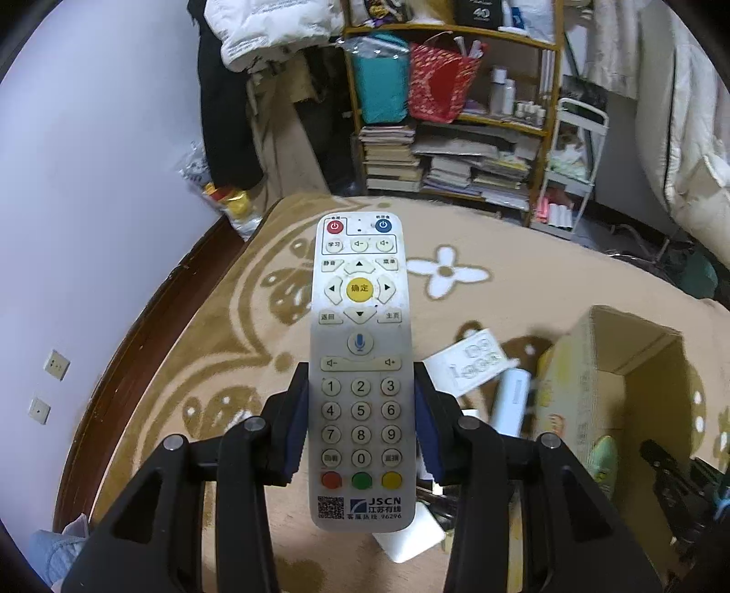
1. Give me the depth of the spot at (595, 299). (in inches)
11.6 inches
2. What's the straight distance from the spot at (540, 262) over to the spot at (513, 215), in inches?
30.3 inches
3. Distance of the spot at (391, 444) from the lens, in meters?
0.096 meters
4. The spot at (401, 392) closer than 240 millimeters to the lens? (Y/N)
Y
